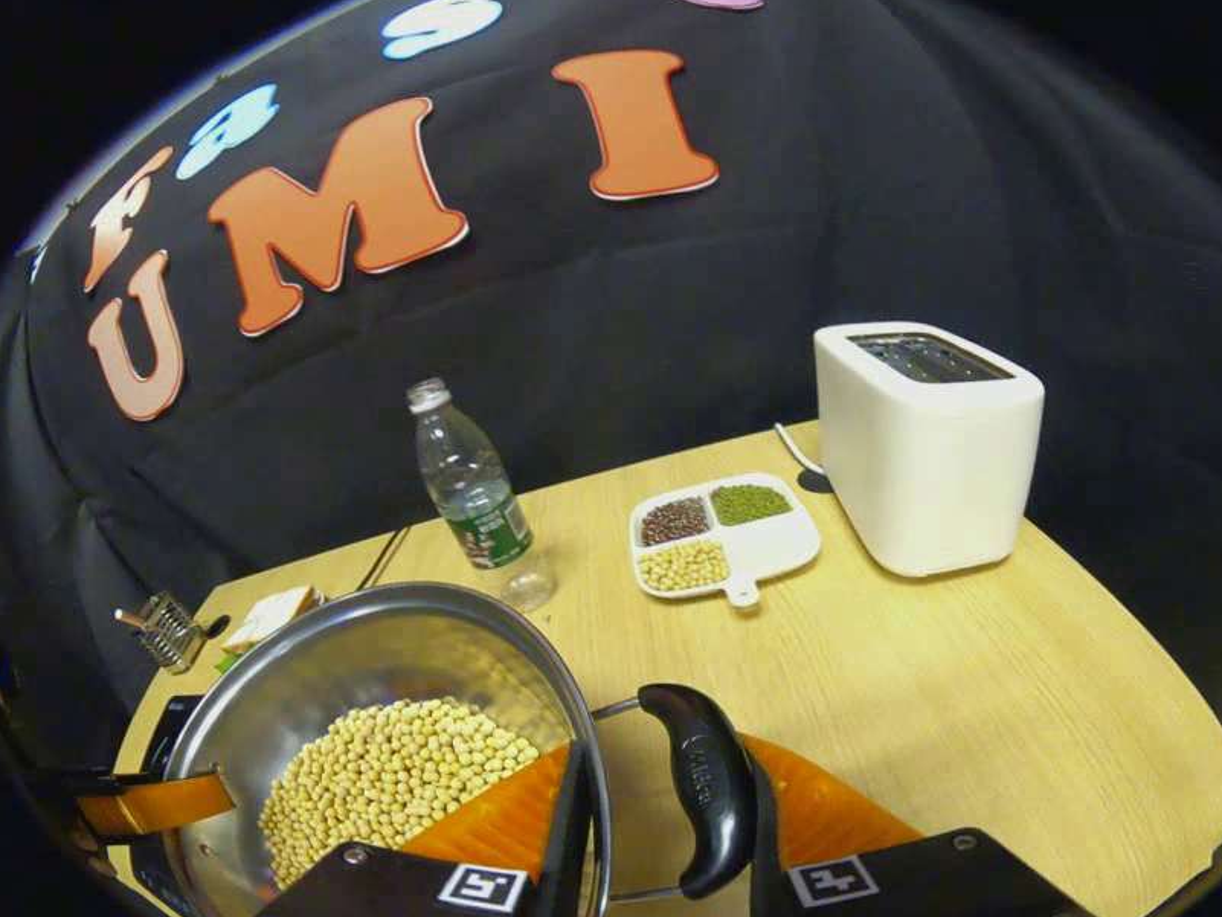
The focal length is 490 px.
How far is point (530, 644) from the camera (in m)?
0.164
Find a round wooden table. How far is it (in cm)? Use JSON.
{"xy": [969, 702], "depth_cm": 23.2}
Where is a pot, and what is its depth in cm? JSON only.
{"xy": [357, 670], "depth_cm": 21.5}
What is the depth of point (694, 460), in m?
0.577
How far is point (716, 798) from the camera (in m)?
0.097
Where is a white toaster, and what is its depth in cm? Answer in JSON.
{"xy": [929, 441], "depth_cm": 25.7}
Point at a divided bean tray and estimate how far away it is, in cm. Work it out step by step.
Location: (723, 525)
Edge pixels: (632, 567), (813, 524)
Size in the image = sqrt((813 - 632)**2 + (567 - 524)**2) = 186 px
Real size ~ 15.8 cm
Depth = focal length * real size / size in the image = 490 * 15.8 / 186 = 41.6 cm
